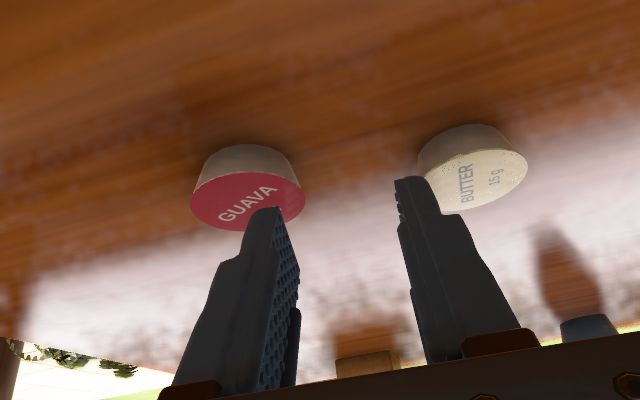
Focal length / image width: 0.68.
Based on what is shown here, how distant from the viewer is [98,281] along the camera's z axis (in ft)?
0.860

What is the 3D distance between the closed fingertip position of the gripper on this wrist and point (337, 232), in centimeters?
9.0

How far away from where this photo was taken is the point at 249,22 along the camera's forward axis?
0.405ft

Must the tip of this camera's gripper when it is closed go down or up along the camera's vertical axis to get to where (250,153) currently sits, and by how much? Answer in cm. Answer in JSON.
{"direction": "up", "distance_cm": 2.7}

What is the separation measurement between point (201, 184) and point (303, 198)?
4.0 centimetres

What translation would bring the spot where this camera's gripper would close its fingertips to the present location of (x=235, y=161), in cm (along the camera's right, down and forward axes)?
(-3.9, -2.4, 0.7)

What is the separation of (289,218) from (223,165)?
4.1 centimetres

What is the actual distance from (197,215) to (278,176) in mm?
41

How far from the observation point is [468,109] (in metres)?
0.167

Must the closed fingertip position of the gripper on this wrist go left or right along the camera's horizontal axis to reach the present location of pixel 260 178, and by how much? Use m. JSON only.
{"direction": "left", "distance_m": 0.030}

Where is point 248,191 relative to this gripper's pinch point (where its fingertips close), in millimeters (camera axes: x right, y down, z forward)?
(-35, -13, 13)

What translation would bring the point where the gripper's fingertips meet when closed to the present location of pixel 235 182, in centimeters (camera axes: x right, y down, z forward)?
(-3.9, -1.6, 0.7)

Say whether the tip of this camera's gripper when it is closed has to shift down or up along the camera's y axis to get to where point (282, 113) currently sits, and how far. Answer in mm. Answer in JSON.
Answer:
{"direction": "up", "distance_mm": 40}

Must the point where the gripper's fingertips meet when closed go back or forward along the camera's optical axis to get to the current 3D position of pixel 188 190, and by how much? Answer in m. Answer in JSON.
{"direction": "forward", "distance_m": 0.038}

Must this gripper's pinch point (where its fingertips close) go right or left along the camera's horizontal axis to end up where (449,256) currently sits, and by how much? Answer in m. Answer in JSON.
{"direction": "right", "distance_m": 0.021}

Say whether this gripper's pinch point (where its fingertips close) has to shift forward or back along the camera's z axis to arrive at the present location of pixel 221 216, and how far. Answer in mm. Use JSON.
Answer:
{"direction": "forward", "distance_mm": 26}

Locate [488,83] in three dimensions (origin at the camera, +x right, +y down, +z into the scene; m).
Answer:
(0.060, -0.041, 0.156)

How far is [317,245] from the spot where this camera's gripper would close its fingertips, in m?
0.103

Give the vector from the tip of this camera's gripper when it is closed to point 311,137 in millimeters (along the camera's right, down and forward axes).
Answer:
(-12, -34, 17)

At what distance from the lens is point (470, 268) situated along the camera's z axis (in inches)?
3.72
